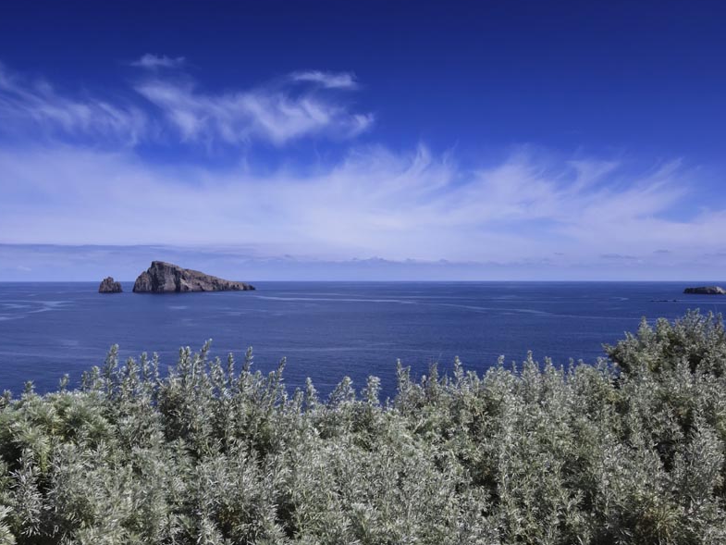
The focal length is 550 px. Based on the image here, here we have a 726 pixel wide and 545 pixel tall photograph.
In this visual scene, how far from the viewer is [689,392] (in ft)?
28.3

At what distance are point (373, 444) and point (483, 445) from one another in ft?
4.34

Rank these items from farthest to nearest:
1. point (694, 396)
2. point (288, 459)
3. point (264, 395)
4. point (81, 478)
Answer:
point (694, 396), point (264, 395), point (288, 459), point (81, 478)

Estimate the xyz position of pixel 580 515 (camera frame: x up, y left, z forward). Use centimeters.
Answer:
(-227, -201, 537)

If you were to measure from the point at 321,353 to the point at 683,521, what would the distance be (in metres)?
44.4

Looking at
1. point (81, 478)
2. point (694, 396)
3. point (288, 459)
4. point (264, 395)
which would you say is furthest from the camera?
point (694, 396)

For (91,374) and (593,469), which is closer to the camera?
(593,469)

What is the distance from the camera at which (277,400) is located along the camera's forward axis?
7.51 m

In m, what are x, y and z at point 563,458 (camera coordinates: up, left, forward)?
(-2.16, -2.31, 6.65)

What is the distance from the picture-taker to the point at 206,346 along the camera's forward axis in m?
7.32

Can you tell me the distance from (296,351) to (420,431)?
43378 mm

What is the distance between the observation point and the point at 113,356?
7.34 m

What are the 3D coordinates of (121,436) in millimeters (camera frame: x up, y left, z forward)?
(-1961, 2894, 6371)

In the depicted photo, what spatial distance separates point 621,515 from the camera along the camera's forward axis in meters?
5.54

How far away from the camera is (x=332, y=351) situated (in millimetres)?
51032

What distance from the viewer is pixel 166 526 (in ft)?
14.8

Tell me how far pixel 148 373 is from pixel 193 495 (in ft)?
10.4

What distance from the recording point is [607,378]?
10.4 m

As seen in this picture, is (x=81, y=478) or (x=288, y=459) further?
(x=288, y=459)

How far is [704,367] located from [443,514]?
9040 millimetres

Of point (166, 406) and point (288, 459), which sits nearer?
point (288, 459)

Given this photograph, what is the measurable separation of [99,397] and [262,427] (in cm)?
216

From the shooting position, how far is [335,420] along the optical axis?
7.47 m
